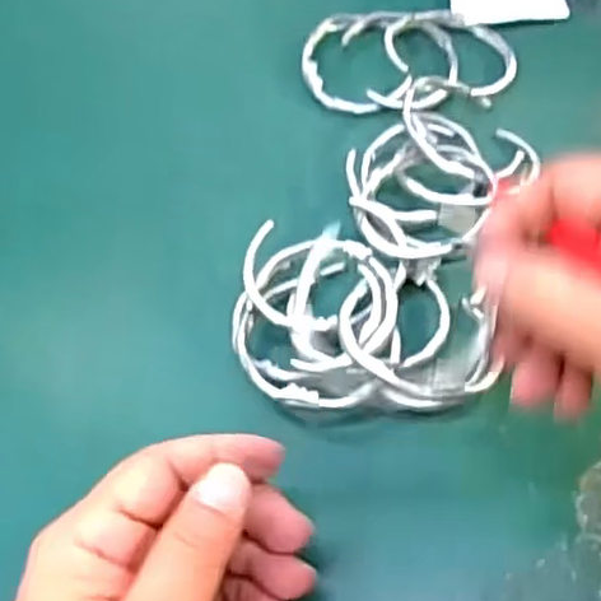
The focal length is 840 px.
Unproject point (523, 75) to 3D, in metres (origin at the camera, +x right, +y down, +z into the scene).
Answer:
(0.114, -0.115, 0.412)

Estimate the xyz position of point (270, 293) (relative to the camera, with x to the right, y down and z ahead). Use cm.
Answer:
(-1.2, -0.3, 36.1)

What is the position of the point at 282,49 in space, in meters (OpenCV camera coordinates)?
(-0.009, -0.132, 0.440)

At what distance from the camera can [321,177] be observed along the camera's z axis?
1.320 ft

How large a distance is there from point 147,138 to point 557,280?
25.1cm

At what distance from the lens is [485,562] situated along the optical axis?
0.999ft

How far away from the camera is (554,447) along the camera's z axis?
320 millimetres

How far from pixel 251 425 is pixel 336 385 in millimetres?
41

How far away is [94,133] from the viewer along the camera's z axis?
42.5 cm

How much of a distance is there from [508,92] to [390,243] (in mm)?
119

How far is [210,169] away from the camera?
409 mm

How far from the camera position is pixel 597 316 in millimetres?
219

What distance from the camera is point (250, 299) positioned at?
0.352m

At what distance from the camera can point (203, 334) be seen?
0.372 metres

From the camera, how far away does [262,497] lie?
0.942ft

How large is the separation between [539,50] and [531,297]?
23.2cm

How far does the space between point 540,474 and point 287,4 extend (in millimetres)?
286
